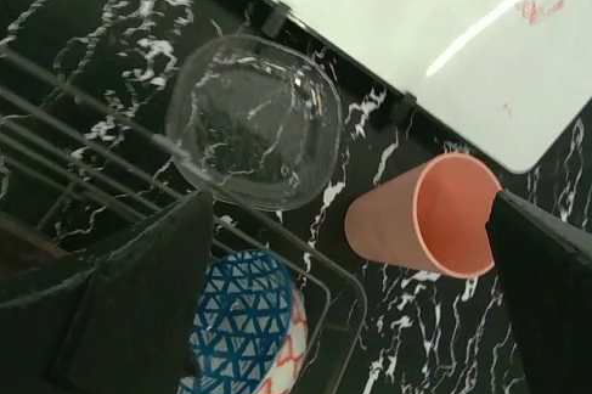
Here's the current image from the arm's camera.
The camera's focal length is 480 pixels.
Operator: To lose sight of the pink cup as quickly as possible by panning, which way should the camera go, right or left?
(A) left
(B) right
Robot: A
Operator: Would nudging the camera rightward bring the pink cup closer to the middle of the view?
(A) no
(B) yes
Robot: B
